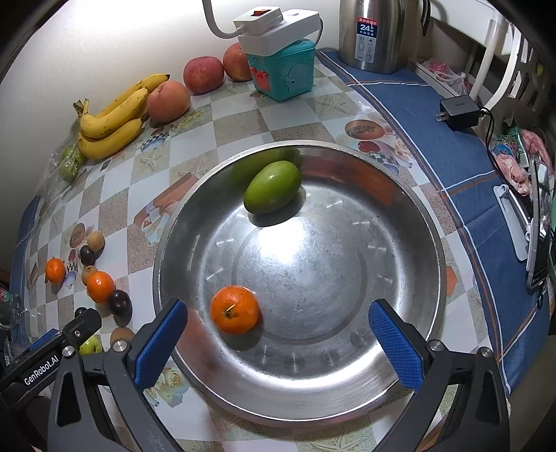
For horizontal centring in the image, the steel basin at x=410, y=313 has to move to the left.
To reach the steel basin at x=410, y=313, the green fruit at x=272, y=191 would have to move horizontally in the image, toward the right.
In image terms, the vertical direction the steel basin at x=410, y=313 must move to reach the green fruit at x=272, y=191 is up.
